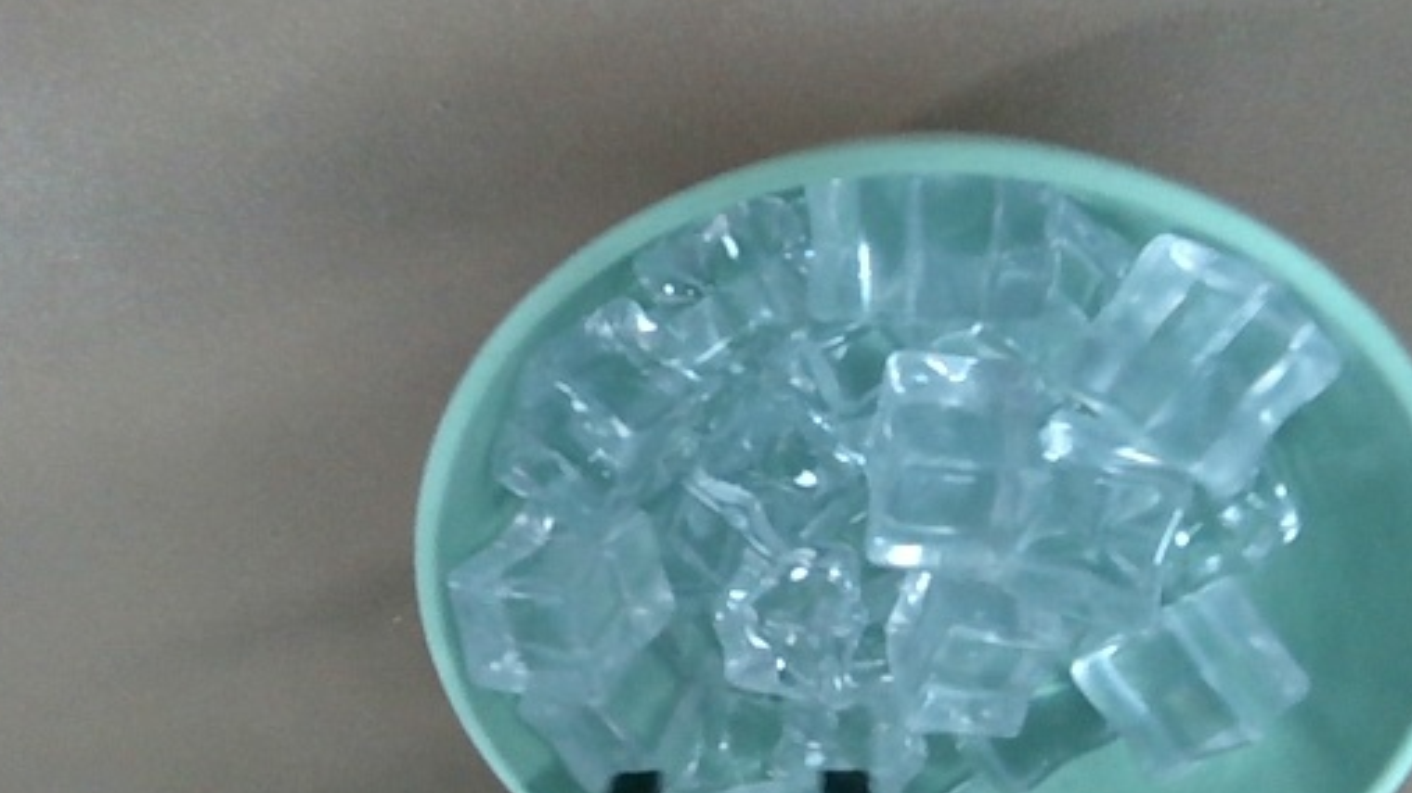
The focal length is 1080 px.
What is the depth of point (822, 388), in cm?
15.1
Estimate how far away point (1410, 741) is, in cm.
13.4
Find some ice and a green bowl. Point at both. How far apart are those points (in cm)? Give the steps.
Ice: pixel (1190, 688), depth ≈ 15.1 cm
Green bowl: pixel (1371, 596), depth ≈ 14.0 cm
Offset across the image ≈ 2.5 cm
Depth offset = 15.1 - 14.0 = 1.1 cm
Distance = √(offset across the image² + depth offset²) = √(2.5² + 1.1²) = 2.7 cm
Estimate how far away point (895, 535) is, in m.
0.151
